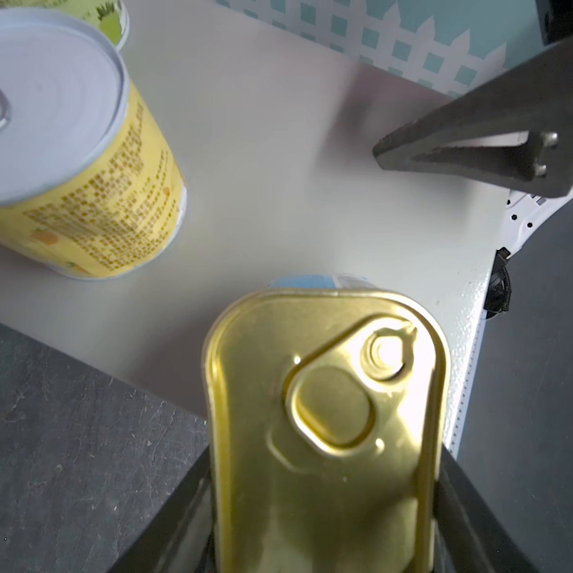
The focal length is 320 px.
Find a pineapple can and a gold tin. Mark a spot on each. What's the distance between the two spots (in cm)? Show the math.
Pineapple can: at (37, 152), depth ~ 9.9 cm
Gold tin: at (326, 366), depth ~ 7.0 cm
Offset in the image plane ~ 10.5 cm
Depth offset = 9.9 - 7.0 = 2.9 cm
Distance = sqrt(offset in the image plane**2 + depth offset**2) = sqrt(10.5**2 + 2.9**2) = 10.9 cm
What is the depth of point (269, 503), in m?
0.071
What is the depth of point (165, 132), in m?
0.175
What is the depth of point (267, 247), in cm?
16.0
